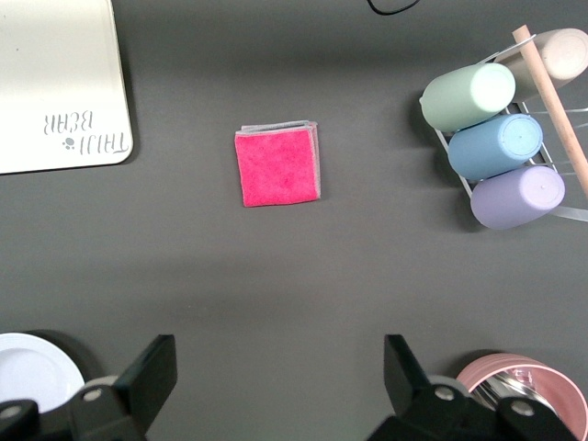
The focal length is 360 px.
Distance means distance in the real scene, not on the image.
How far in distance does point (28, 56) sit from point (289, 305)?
0.569 m

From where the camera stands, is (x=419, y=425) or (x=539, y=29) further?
(x=539, y=29)

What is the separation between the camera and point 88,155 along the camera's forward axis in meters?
0.564

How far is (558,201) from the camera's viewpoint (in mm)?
404

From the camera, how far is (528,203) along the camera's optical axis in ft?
1.330

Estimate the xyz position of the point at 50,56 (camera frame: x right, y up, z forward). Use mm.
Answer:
(-381, 256, 545)

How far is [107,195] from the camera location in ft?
1.896

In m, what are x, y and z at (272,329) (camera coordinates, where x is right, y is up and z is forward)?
(-0.042, -0.183, 0.606)

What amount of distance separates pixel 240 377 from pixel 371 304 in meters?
0.263

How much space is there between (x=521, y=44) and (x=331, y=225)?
0.334 metres

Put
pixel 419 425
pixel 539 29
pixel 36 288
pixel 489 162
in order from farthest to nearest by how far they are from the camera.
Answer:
pixel 36 288 > pixel 539 29 > pixel 489 162 > pixel 419 425

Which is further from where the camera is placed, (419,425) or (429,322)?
(429,322)

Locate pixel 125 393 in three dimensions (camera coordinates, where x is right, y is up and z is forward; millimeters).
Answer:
(-56, -56, 115)

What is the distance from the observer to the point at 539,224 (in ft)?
1.849

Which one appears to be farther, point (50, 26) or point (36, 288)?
point (36, 288)

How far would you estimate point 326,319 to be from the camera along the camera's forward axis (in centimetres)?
60.0

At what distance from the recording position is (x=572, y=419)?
0.530 meters

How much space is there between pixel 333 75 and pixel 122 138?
0.343 m

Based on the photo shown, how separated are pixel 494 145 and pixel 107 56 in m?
0.562

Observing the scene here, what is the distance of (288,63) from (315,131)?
0.361 feet

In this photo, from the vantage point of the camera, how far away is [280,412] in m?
0.629

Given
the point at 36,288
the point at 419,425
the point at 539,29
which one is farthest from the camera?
the point at 36,288

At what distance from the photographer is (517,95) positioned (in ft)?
1.466
